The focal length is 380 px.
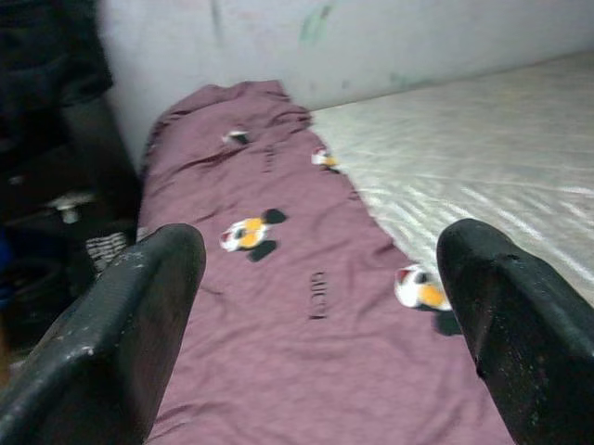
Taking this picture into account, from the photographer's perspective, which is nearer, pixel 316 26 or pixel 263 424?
pixel 263 424

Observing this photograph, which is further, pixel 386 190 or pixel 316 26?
pixel 316 26

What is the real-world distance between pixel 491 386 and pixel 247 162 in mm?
908

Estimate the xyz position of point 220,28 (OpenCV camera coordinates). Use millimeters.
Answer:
(-243, -601, 1156)

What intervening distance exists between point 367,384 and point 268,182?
53.4 centimetres

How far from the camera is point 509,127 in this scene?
3.240 ft

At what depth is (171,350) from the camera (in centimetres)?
8.2

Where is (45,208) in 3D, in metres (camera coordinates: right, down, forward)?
(-0.633, -0.037, 0.937)

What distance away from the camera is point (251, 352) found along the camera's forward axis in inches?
19.17

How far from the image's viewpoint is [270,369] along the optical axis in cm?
46.1

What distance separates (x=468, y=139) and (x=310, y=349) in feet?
2.44

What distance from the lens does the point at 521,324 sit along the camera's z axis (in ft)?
0.21

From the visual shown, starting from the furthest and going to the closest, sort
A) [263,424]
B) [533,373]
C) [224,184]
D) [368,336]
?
[224,184]
[368,336]
[263,424]
[533,373]

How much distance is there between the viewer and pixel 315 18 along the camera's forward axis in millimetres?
1207

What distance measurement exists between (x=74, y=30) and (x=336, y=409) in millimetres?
933

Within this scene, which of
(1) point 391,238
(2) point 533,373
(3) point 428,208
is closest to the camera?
(2) point 533,373

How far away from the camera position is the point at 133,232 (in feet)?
3.30

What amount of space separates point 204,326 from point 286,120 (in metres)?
0.74

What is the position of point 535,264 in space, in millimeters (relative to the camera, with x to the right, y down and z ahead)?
(44, 8, 70)

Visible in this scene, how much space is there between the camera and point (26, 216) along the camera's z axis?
36.63 inches

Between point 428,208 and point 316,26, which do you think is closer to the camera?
point 428,208

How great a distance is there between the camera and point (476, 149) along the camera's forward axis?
906 mm

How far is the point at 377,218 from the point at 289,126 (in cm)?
48.3
